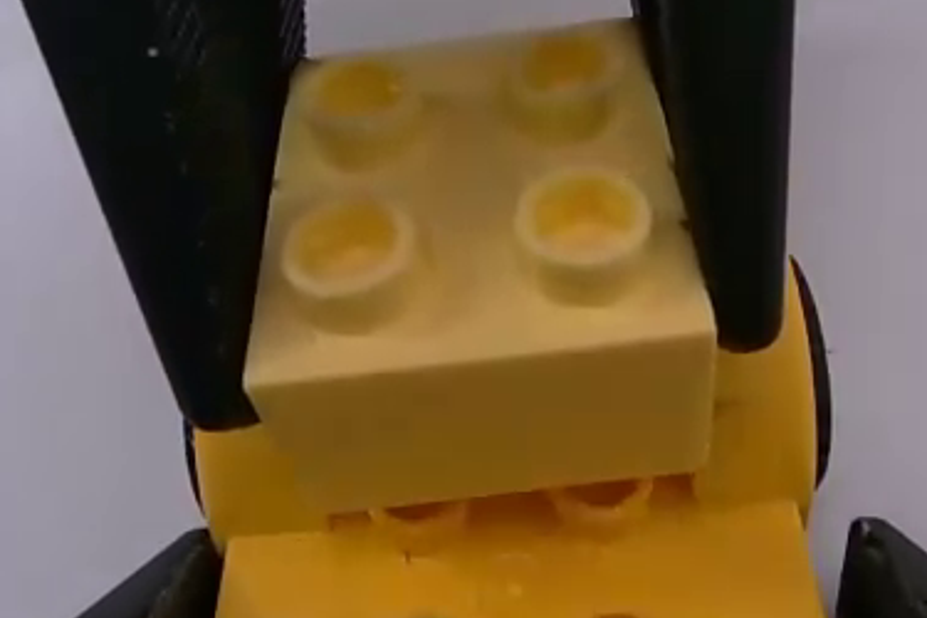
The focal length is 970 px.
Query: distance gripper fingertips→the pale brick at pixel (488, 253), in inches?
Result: ~1.5 inches
